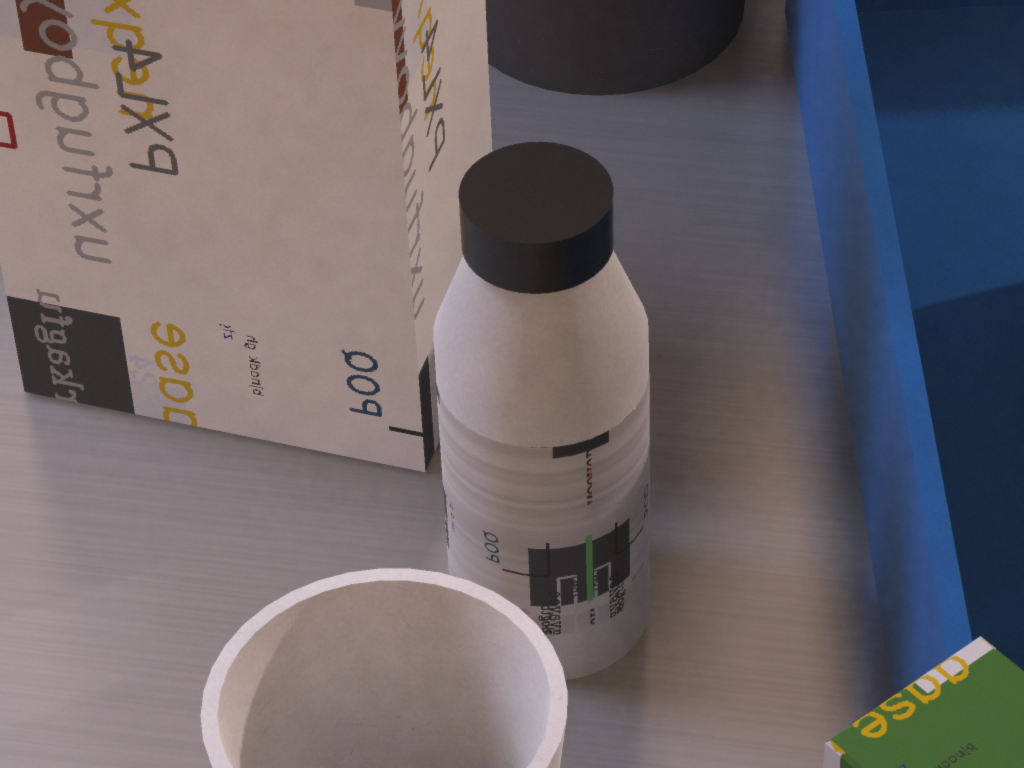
- How far from the camera would you say the bottle near <547, 404> is? [millimetres] Leave out the unit.
= 650
- As seen in the photo, which lies farther from the camera: the point at <495, 14> or the point at <340, 62>?
= point at <495, 14>
- closer to camera: the point at <406, 613> or the point at <50, 407>?
= point at <406, 613>
- What is the depth separation between the point at <109, 90> and the point at <498, 74>, the farther of the two? [millimetres] Leave out the unit.
= 156
- Work out how far the point at <210, 266> is from the camera's viewpoint. [millimetres] Leave out the unit.
= 728
